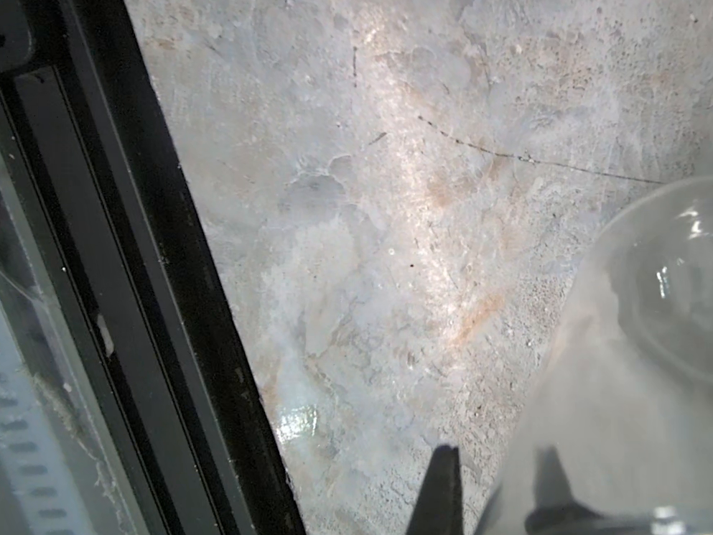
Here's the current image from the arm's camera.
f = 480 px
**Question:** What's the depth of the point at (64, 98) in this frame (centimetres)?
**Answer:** ~20.7 cm

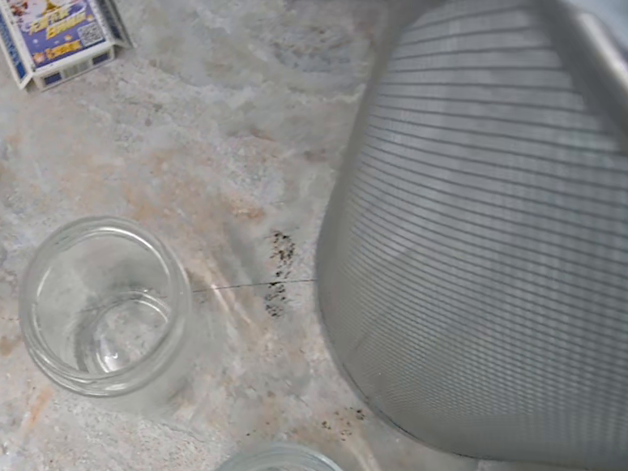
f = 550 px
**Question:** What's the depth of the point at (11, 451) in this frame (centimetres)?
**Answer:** ~29.4 cm

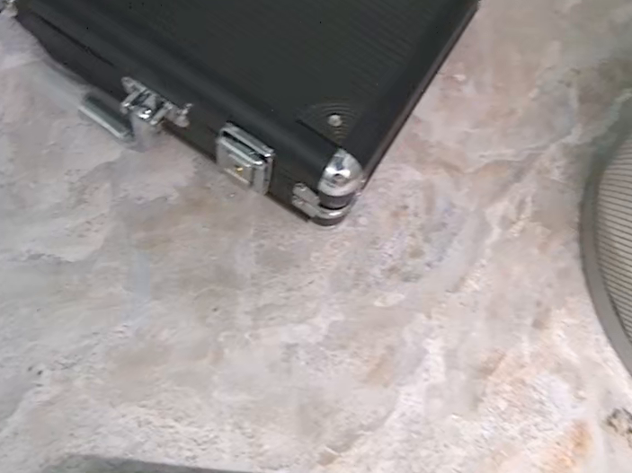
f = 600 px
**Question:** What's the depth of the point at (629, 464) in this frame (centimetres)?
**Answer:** ~31.5 cm

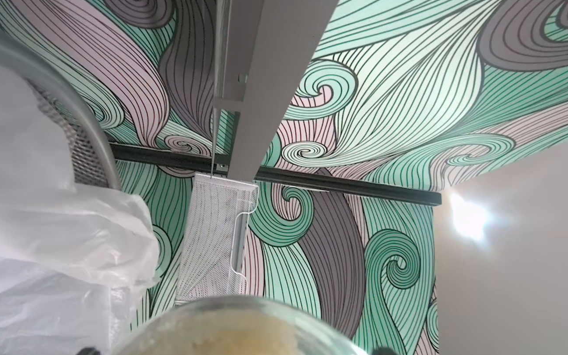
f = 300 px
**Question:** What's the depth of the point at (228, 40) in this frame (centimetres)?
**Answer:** ~17.8 cm

